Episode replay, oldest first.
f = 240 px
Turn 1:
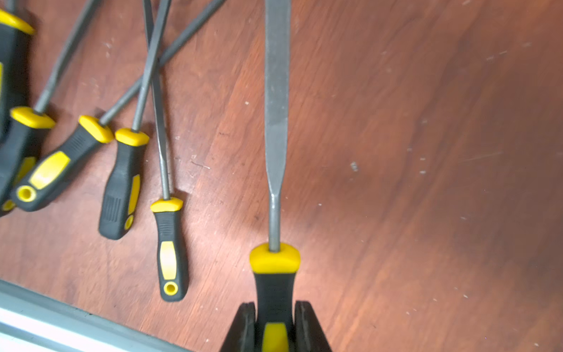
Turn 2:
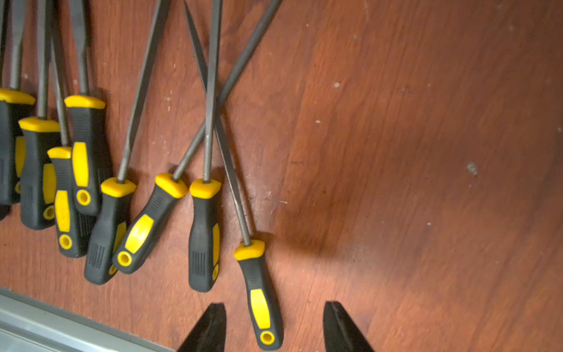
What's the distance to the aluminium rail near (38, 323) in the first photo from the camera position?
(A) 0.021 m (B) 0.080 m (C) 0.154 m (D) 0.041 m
(C)

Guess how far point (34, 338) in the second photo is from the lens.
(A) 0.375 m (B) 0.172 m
(B)

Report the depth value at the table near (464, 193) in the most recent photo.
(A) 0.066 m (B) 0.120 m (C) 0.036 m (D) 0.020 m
(B)

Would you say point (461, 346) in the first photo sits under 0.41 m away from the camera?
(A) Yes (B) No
(A)

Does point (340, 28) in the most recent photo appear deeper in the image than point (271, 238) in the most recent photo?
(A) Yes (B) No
(B)

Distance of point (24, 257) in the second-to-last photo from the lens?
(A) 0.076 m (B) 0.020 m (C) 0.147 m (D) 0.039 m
(C)

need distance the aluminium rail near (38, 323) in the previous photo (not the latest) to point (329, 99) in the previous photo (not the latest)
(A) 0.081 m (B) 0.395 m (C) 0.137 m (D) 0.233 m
(D)

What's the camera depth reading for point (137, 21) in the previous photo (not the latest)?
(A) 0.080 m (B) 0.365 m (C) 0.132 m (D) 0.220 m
(C)

